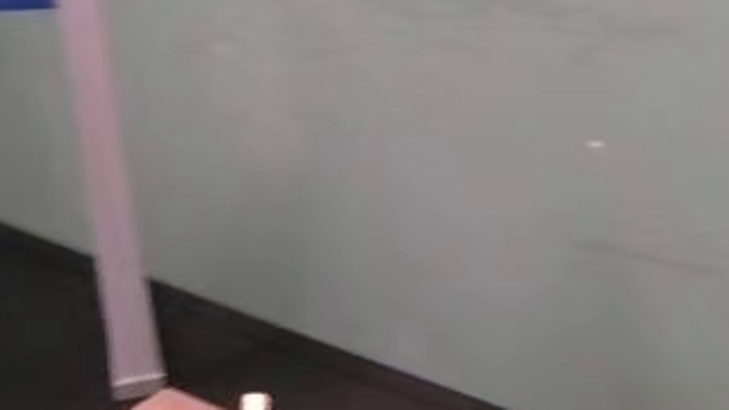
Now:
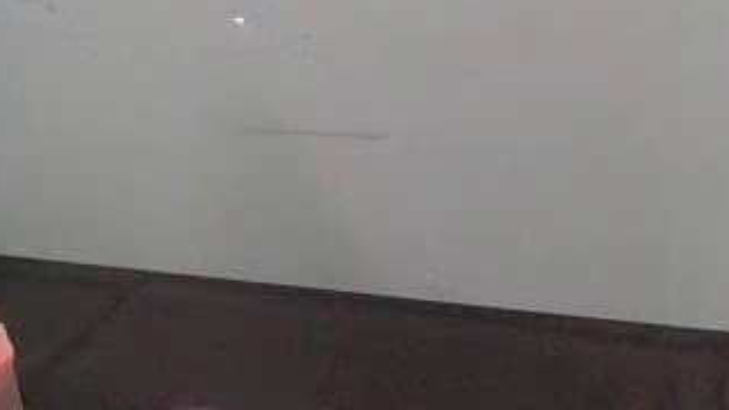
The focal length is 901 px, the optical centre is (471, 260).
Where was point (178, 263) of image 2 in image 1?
[498, 350]
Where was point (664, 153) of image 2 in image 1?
out of view
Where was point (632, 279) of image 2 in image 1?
out of view
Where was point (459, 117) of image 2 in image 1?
out of view
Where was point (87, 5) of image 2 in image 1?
[462, 114]
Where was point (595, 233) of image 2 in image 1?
out of view
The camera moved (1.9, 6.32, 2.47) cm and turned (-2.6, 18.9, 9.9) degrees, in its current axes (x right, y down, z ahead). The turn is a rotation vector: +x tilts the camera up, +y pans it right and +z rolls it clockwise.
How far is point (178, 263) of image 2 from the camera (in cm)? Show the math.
Same point in image 1: (498, 350)
Lens distortion: small
Without the rotation = (498, 350) rotated by (2.6, -18.9, -9.9) degrees = (207, 332)
Parallax in y = 332 - 263 = 69 px
Pixels from centre = 332 - 260 = 72 px
Depth = (focal length * move down - pixels from centre * move ahead) / parallax = (901 * 6.32 - 72 * 2.47) / 69 = (5694.32 - 177.84) / 69 = 5516.48 / 69 = 79.9 cm
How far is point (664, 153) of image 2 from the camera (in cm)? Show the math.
Same point in image 1: out of view, so can't triangulate
Estimated depth: about 66.4 cm
